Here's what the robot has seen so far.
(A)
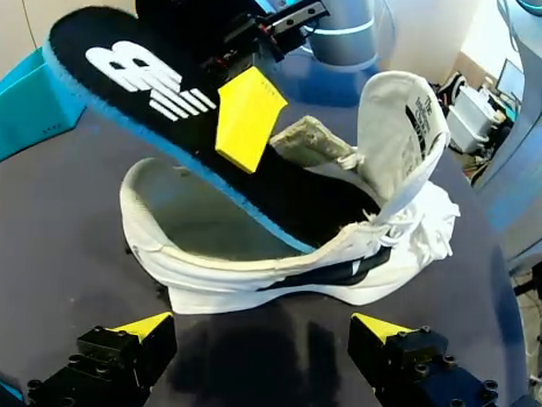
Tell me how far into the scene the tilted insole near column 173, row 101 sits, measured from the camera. ~8.1 centimeters
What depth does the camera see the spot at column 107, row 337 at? ~6.0 centimeters
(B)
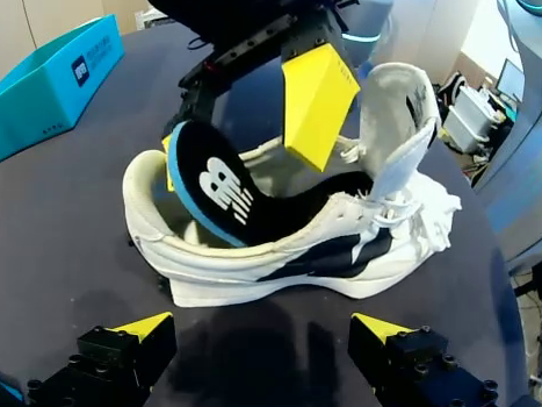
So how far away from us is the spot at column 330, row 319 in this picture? ~18.6 centimeters
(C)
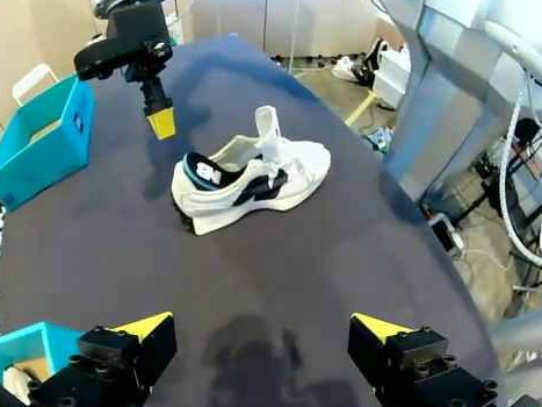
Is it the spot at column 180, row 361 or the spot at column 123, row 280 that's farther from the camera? the spot at column 123, row 280
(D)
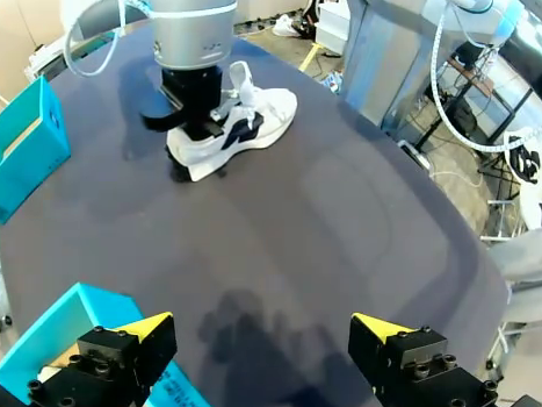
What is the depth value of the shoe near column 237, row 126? ~41.7 centimeters
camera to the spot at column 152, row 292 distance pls ~34.6 centimeters
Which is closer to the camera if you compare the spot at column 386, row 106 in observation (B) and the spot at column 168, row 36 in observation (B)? the spot at column 386, row 106 in observation (B)
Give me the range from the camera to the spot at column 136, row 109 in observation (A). ~6.8 centimeters
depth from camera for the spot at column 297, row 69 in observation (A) ~43.7 centimeters
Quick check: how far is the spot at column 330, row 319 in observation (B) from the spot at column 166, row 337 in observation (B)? ~14.6 centimeters
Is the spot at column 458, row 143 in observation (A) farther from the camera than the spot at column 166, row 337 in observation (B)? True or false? true
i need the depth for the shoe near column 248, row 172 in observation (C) ~34.0 centimeters
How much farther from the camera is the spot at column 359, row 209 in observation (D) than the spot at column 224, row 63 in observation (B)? 30.3 centimeters
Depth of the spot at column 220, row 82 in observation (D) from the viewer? ~30.1 centimeters
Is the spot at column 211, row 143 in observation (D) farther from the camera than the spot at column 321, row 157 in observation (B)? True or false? true
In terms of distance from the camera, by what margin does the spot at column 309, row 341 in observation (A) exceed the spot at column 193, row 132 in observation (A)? ~9.0 centimeters
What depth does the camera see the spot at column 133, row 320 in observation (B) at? ~17.0 centimeters
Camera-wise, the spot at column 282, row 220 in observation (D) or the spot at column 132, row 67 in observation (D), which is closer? the spot at column 282, row 220 in observation (D)
